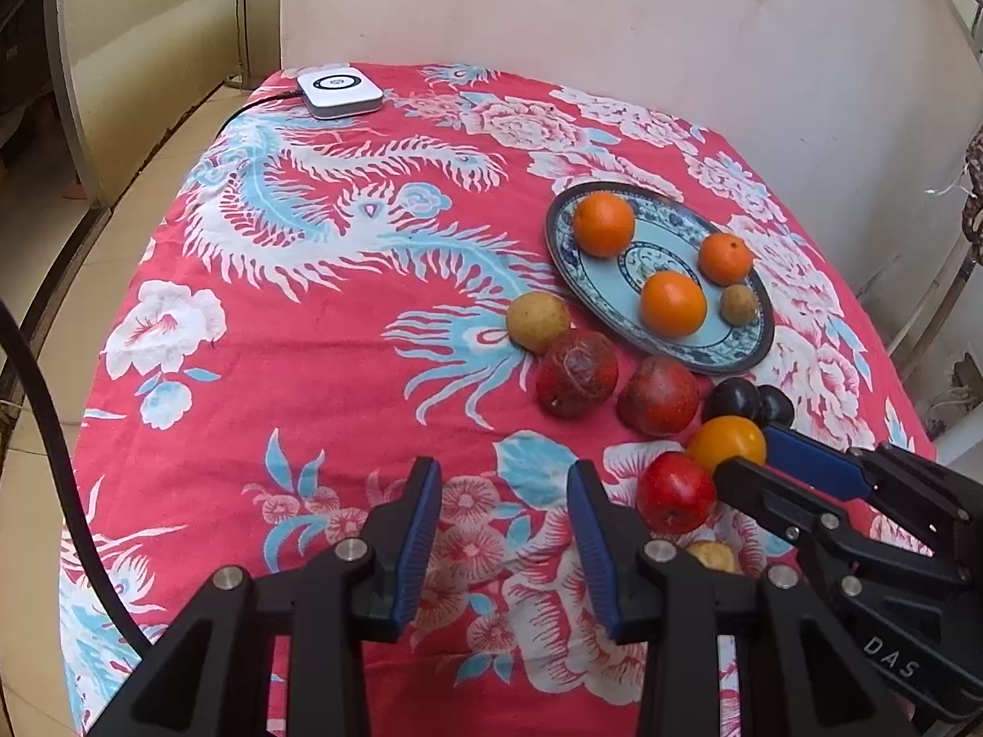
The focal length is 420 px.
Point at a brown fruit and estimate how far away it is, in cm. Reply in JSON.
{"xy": [657, 403], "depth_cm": 15.1}
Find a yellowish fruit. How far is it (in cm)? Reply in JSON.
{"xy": [539, 319], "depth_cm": 16.5}
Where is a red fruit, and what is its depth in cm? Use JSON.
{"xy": [577, 372], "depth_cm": 14.8}
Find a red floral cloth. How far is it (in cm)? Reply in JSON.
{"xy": [307, 335], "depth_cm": 16.2}
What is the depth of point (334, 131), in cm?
25.5
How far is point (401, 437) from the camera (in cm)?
14.7
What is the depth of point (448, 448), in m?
0.149
